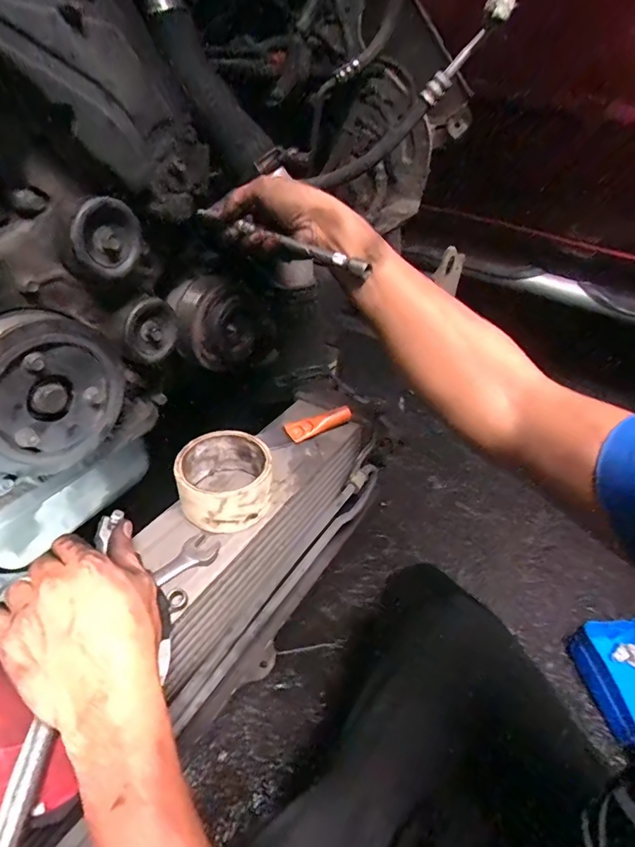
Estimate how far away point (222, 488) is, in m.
0.426
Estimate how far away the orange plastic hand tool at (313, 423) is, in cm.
55.2
